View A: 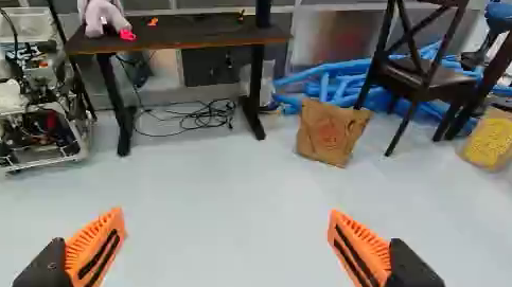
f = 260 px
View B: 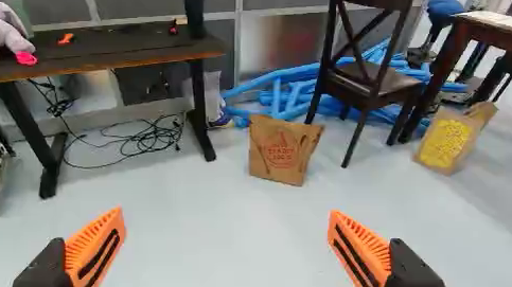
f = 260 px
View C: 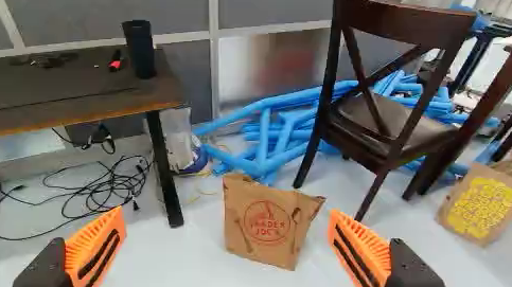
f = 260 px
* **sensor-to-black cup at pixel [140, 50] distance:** 0.80 metres.
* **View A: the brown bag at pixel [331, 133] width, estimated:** 0.32 metres.
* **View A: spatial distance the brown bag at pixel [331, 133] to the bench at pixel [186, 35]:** 0.93 metres.
